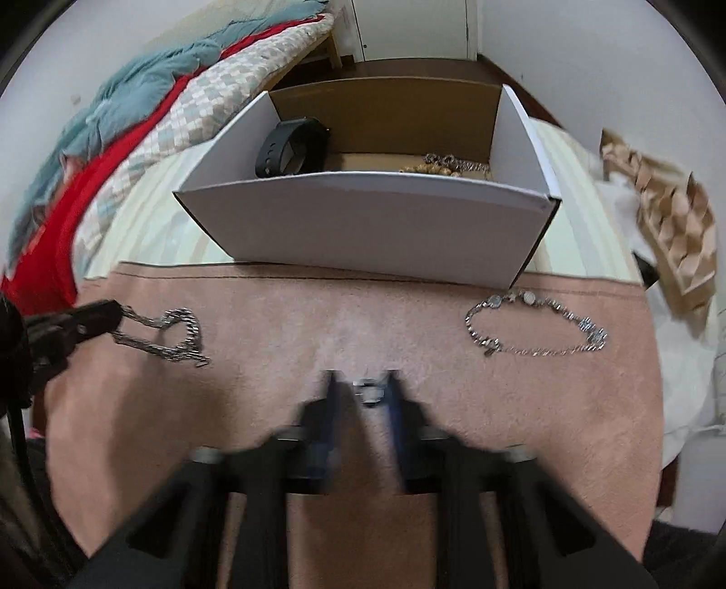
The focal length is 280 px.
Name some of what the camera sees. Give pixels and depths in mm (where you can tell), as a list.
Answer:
- silver chain (458, 161)
- black watch (290, 147)
- small silver ring (369, 389)
- thin silver bracelet (536, 326)
- white cardboard box (363, 226): 118 mm

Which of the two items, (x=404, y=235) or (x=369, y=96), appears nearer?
(x=404, y=235)

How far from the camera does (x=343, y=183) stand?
0.10m

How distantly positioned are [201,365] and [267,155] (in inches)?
5.34

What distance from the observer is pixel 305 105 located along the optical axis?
169 millimetres

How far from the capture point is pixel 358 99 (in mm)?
159

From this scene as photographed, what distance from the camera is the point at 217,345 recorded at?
5.97 inches

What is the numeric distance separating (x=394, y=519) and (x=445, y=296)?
115 millimetres

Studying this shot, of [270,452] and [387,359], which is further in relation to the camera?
[387,359]

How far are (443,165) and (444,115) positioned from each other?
1.55 inches

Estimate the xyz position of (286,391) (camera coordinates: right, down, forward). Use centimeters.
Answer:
(-3.8, 4.2, 13.4)

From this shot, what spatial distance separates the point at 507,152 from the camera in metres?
0.13

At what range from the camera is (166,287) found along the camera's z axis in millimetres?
180

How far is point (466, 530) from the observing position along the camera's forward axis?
4.3 centimetres

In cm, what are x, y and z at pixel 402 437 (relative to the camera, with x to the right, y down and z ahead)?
(1.3, 4.1, 8.1)

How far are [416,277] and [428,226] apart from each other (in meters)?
0.04

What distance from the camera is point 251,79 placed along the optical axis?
46.5 centimetres
